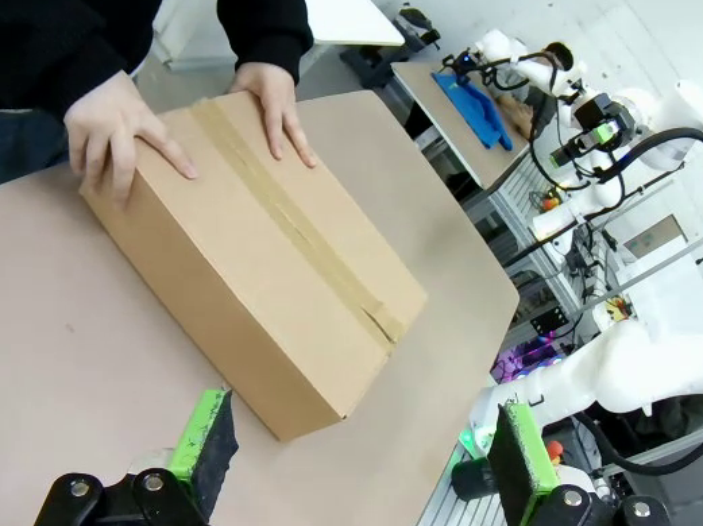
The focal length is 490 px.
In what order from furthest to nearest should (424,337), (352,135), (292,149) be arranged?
(352,135) → (424,337) → (292,149)

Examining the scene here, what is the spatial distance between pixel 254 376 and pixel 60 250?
23.5 cm

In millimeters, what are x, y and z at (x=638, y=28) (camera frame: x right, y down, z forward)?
(1750, -1438, 2377)

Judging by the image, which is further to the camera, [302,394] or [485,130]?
[485,130]

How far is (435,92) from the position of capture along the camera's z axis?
185.6 centimetres

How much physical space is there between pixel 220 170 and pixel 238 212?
0.05 metres

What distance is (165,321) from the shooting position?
0.47 metres

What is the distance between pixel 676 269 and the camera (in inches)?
67.06

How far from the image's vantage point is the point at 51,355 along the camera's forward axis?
0.38 m

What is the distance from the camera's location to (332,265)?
20.82 inches

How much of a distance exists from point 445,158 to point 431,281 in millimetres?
2202

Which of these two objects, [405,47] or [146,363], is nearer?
[146,363]

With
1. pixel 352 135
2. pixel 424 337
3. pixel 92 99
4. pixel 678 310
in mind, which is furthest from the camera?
pixel 678 310

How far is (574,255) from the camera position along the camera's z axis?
198.3 centimetres

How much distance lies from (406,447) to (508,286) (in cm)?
55.8

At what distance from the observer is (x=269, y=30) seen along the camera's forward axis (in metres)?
0.57

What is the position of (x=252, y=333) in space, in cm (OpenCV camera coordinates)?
(-8.9, 6.4, 43.4)

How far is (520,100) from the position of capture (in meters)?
2.30

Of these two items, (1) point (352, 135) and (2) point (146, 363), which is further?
(1) point (352, 135)

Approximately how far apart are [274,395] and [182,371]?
0.10 metres

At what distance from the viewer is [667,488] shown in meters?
2.45

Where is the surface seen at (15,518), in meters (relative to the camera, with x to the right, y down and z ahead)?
(-0.265, 0.200, 0.283)

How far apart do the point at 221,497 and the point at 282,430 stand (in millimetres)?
96
